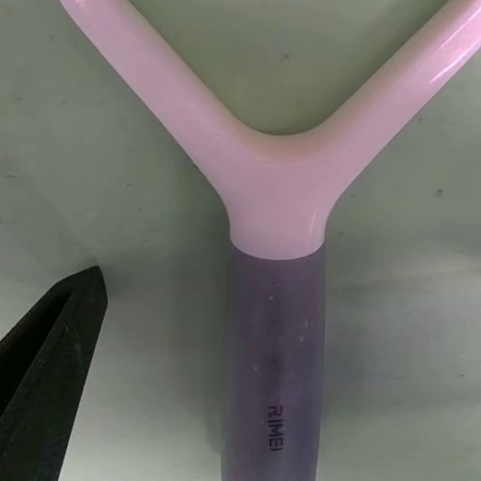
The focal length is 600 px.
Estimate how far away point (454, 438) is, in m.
0.161
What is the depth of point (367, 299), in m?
0.129
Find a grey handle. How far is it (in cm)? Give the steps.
Location: (274, 391)
Edge pixels: (225, 387), (322, 389)
Size in pixels = √((322 - 225)² + (389 - 387)²) = 97 px
Actual size ≈ 2.0 cm
Depth = focal length × actual size / size in pixels = 600 × 2.0 / 97 = 12.4 cm
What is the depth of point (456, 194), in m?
0.113
